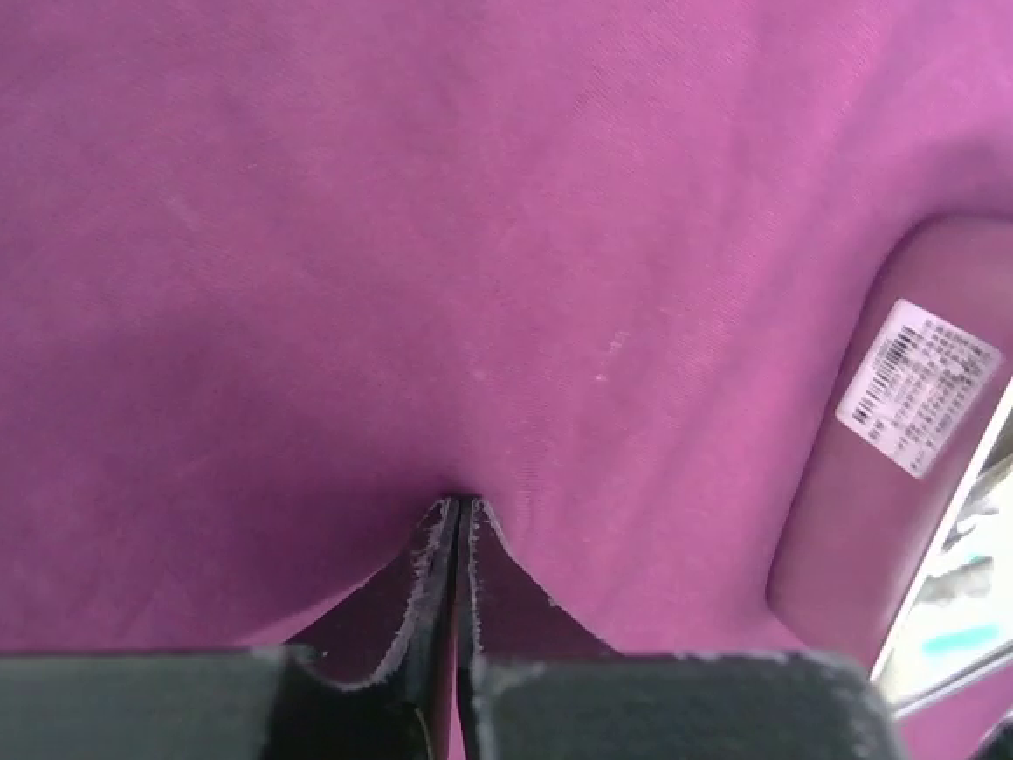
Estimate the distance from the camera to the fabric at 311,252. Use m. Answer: 0.109
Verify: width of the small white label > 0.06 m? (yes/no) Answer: No
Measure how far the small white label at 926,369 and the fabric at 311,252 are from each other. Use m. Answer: 0.149
